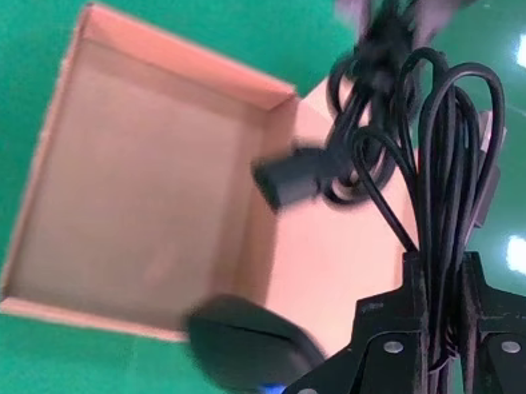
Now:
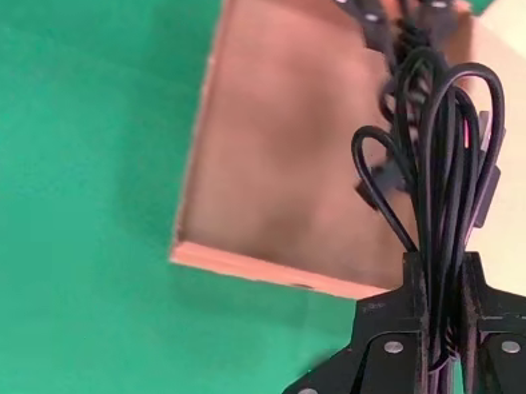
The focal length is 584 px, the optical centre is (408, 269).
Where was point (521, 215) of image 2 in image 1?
[362, 259]
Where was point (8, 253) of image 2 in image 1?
out of view
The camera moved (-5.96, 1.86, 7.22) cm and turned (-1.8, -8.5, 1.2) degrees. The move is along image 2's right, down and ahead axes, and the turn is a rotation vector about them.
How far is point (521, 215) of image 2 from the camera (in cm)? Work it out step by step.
In image 1: (362, 259)
Lens distortion: small
Without the rotation = (362, 259) rotated by (1.8, 8.5, -1.2) degrees = (448, 241)
Shift in x = 448 - 521 = -73 px
Pixels from centre = 448 - 408 = 40 px
Depth = (focal length * move right - pixels from centre * move ahead) / shift = (584 * (-5.96) - 40 * 7.22) / (-73) = (-3480.64 - 288.8) / (-73) = -3769.44 / (-73) = 51.6 cm
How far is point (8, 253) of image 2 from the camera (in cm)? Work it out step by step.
In image 1: out of view, so can't triangulate
Estimated depth ~ 34.8 cm
